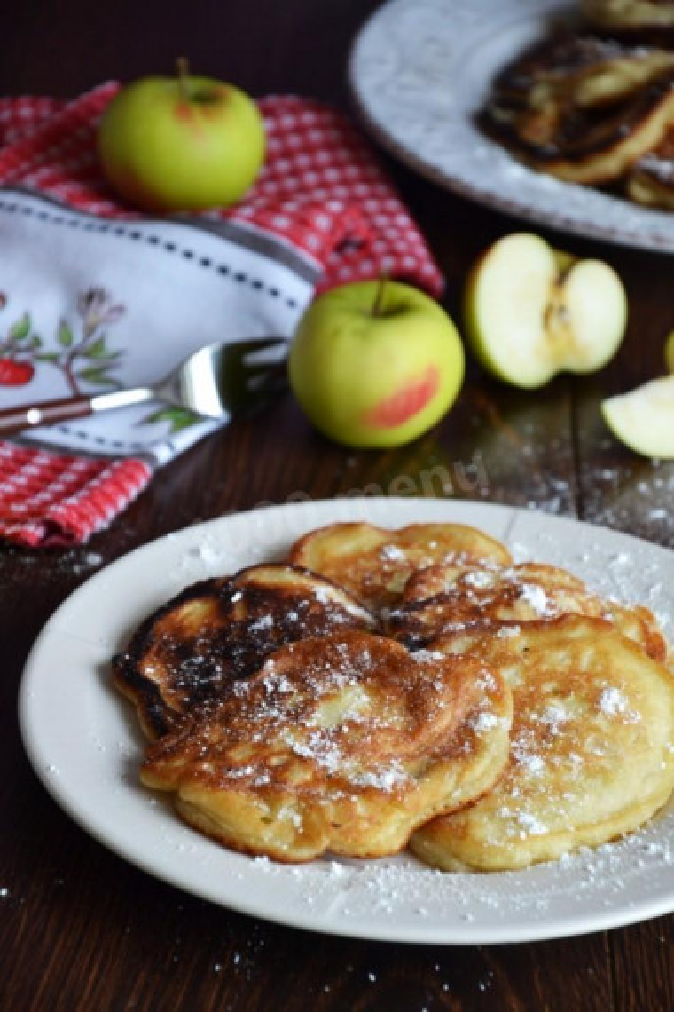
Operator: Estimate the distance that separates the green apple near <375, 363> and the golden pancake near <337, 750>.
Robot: 245 mm
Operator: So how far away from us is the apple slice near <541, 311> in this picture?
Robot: 916 mm
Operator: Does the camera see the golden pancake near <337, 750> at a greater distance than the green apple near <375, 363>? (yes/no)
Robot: no
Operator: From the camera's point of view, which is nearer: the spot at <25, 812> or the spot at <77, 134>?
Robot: the spot at <25, 812>
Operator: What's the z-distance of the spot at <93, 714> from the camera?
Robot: 684 mm
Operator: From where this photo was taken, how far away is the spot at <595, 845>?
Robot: 644 mm
